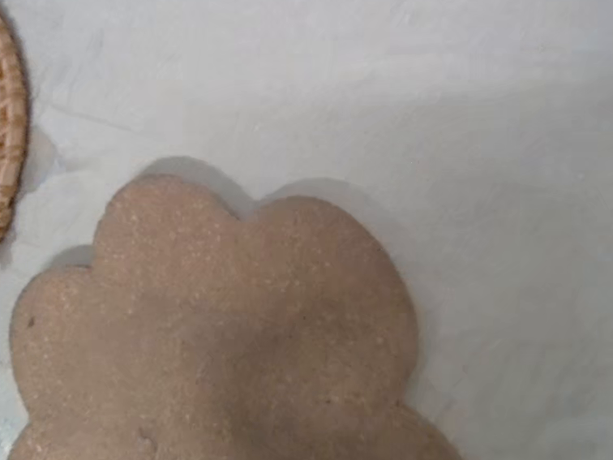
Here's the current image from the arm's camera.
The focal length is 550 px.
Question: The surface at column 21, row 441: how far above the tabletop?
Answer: 0.0 cm

